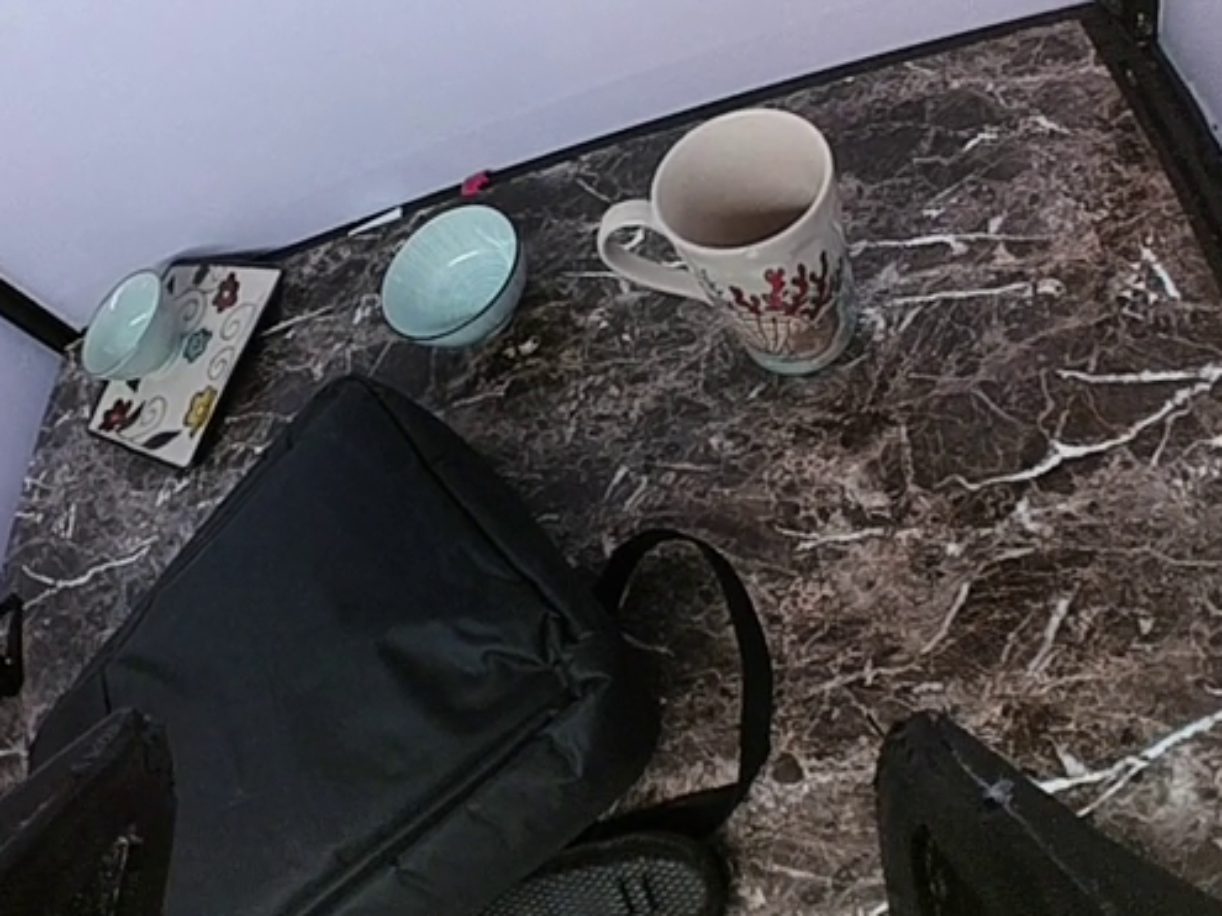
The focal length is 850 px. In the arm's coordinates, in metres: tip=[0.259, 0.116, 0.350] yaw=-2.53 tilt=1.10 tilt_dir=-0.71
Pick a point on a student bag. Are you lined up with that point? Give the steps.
Student bag: pixel (349, 687)
Where the gripper would land if lowered vertically: (849, 807)
Error right in the picture: about -0.218 m
Error up in the picture: about 0.069 m
Picture right, in the arm's axes = (cos(yaw), sin(yaw)) = (cos(-2.53), sin(-2.53)) = (-0.819, -0.574)
Picture up, in the arm's axes = (-sin(yaw), cos(yaw)) = (0.574, -0.819)
Move = error right * picture right + error up * picture up = -0.218 * (-0.819, -0.574) + 0.069 * (0.574, -0.819) = (0.218, 0.069) m
New position = tip + move = (0.259, 0.116) + (0.218, 0.069) = (0.477, 0.185) m
Length of the move = sqrt(0.218^2 + 0.069^2) = 0.229 m
Lined up (within 0.02 m)? 0.229 >= 0.02, so no
